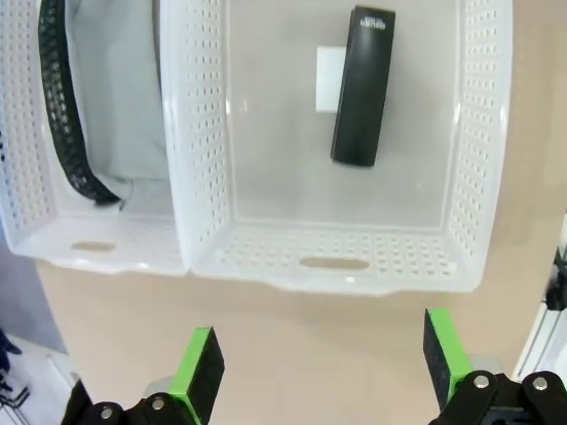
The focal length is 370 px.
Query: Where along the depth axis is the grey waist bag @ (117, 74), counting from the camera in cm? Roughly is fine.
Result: 27 centimeters
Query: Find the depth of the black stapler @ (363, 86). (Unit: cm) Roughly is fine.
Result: 23 centimeters
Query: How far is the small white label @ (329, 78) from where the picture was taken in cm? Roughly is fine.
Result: 27 centimeters
